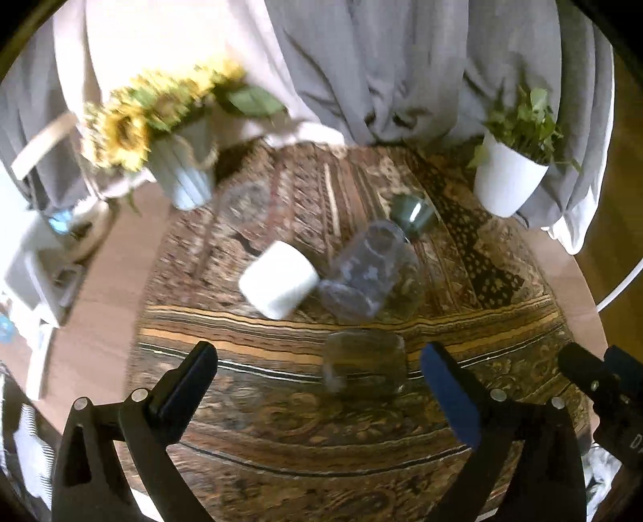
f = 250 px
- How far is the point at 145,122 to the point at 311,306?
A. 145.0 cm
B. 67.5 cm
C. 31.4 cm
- C
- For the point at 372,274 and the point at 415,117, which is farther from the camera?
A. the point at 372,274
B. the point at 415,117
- B
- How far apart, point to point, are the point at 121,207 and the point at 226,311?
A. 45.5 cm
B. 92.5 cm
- A
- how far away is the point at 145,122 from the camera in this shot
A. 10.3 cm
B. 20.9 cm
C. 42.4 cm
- B
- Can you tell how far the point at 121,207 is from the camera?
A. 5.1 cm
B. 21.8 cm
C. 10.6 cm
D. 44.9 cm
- D
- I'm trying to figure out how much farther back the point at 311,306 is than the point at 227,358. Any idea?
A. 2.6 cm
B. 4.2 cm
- B
